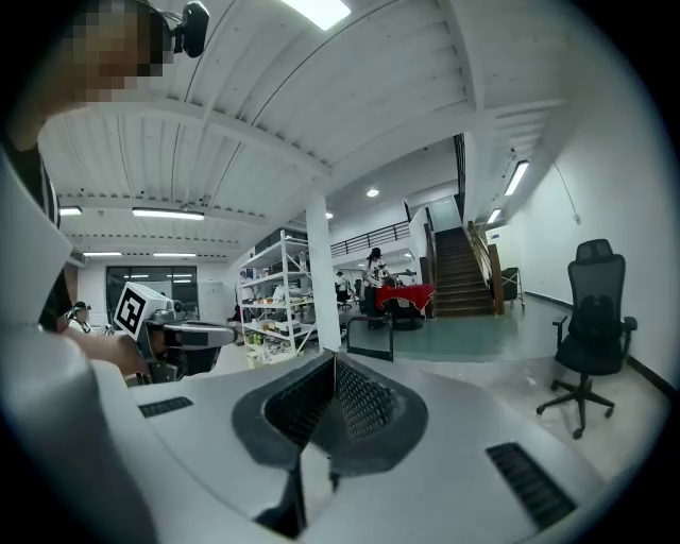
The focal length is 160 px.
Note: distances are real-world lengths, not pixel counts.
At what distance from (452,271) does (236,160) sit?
5151 mm

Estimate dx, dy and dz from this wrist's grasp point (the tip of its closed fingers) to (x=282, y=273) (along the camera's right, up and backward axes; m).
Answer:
(-0.700, 0.096, -1.937)

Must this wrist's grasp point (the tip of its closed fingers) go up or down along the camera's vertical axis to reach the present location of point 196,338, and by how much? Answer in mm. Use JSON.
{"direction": "down", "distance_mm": 34}

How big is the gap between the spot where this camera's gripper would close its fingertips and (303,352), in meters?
2.530

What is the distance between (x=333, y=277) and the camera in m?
2.345

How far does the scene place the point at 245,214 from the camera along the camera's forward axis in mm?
2958

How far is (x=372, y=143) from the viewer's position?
1.634 metres

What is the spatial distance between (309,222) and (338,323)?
1.588 metres

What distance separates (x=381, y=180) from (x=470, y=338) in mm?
7167

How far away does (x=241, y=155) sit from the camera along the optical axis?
61.03 inches

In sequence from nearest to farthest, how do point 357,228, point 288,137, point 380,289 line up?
1. point 288,137
2. point 380,289
3. point 357,228

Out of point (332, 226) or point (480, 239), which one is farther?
point (332, 226)

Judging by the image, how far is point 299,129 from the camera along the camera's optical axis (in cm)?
136.3

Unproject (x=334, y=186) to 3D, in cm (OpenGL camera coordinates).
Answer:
(-2.5, 133.2, -216.9)

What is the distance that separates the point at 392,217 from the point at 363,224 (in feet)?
5.420

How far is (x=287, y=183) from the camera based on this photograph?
2.320 m

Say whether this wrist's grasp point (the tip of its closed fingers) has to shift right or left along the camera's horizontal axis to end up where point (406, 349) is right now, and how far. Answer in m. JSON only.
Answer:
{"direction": "right", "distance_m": 0.901}

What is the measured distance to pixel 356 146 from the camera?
1711 millimetres

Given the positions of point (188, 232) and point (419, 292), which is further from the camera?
point (188, 232)

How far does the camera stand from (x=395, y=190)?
6588 mm

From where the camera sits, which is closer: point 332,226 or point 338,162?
point 338,162

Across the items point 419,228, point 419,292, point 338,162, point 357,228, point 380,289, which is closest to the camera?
point 338,162

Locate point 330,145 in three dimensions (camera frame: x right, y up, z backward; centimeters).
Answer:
(-6.0, 164.3, -166.1)

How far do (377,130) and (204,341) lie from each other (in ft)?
7.590

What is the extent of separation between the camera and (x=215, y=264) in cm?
533.2

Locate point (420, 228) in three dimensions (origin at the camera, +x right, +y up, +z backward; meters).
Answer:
(2.380, 1.353, -4.108)

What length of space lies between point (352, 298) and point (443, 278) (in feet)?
13.446
